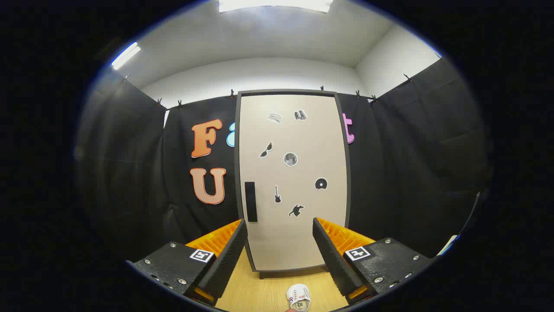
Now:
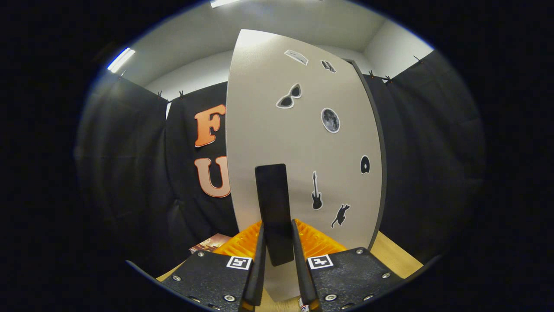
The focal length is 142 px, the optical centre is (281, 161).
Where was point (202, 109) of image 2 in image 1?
[199, 121]
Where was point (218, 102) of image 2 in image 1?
[215, 116]
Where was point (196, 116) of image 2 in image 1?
[193, 128]
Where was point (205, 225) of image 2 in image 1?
[196, 229]
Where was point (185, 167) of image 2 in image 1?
[181, 174]
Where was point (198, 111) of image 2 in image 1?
[196, 123]
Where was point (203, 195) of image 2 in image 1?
[196, 201]
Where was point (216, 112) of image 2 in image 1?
[212, 126]
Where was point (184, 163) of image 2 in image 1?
[180, 171]
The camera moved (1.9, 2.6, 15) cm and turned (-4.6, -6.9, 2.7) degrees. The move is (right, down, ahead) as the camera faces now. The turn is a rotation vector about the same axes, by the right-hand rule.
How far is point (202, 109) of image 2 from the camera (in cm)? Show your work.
Same point in image 1: (199, 121)
Lens distortion: too large to triangulate
Depth by eye ≈ 82.6 cm
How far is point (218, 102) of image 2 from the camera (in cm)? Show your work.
Same point in image 1: (215, 116)
Lens distortion: too large to triangulate
Depth by eye ≈ 81.4 cm
